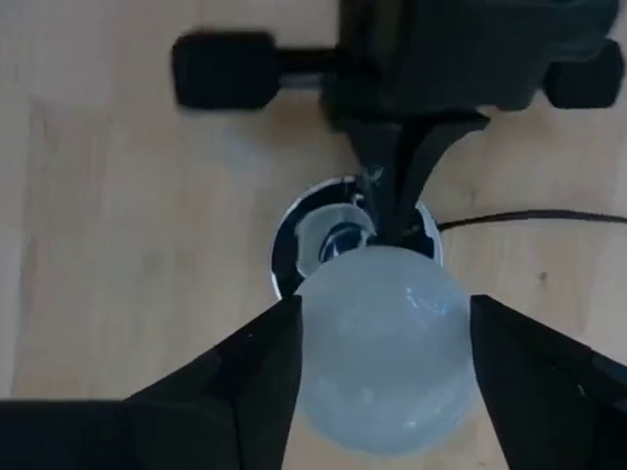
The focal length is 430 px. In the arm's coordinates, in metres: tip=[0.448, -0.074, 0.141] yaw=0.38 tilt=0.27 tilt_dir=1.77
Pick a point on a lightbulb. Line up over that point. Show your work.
Lightbulb: at (387, 392)
Spot straight below the gripper: (382, 308)
Error right in the image ≈ 0.001 m
Error up in the image ≈ -0.022 m
Image right, in the arm's axes = (cos(yaw), sin(yaw)) = (cos(0.38), sin(0.38)) = (0.929, 0.371)
Image up, in the arm's axes = (-sin(yaw), cos(yaw)) = (-0.371, 0.929)
Move = error right × image right + error up × image up = 0.001 × (0.929, 0.371) + (-0.022) × (-0.371, 0.929) = (0.009, -0.020) m
Target = tip + move = (0.448, -0.074) + (0.009, -0.020) = (0.457, -0.094) m
Distance to move = √(0.009² + (-0.020)²) = 0.022 m
Already lined up (within 0.02 m)? 0.022 ≥ 0.02, so no
